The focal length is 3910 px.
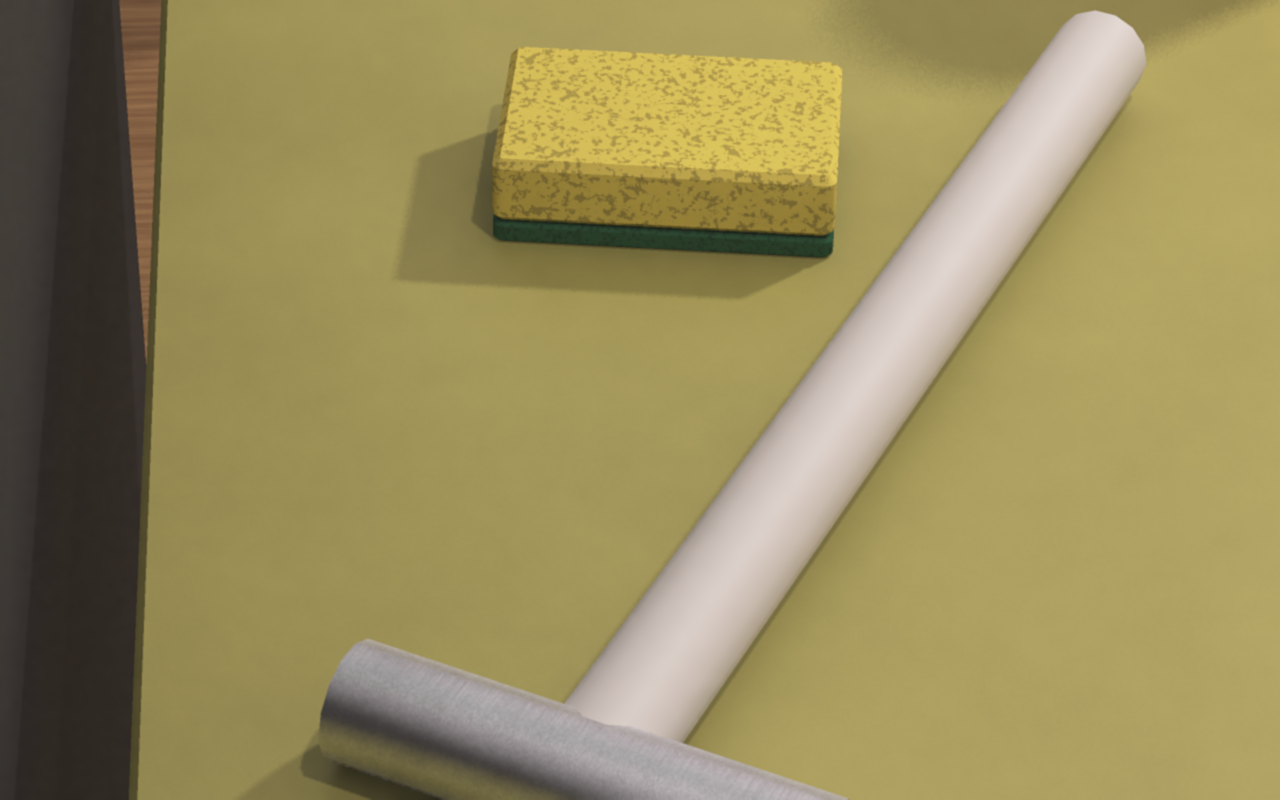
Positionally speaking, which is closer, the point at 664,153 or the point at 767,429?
the point at 767,429

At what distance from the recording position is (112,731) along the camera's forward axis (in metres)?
1.180

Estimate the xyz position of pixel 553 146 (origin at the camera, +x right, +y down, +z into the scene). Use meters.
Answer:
(-0.022, -0.063, 0.972)

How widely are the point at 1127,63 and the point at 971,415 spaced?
0.445 feet

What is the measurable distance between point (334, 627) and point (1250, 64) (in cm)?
33.1

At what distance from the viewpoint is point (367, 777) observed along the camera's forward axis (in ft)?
2.708

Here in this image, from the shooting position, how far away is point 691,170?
96.6cm

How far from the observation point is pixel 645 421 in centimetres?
92.4

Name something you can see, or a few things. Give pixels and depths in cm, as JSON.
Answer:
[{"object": "sponge", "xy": [668, 152], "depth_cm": 97.1}]

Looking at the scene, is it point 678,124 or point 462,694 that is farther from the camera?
point 678,124

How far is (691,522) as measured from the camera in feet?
2.935

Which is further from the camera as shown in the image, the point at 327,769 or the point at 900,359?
the point at 900,359

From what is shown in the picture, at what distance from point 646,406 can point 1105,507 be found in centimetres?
11.2

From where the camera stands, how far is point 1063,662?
0.859 meters

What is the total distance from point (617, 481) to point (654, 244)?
0.304ft

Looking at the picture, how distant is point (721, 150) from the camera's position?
97.2 centimetres

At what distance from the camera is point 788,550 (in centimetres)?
85.7

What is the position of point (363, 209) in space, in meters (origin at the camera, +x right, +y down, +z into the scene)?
(-0.070, -0.048, 0.992)
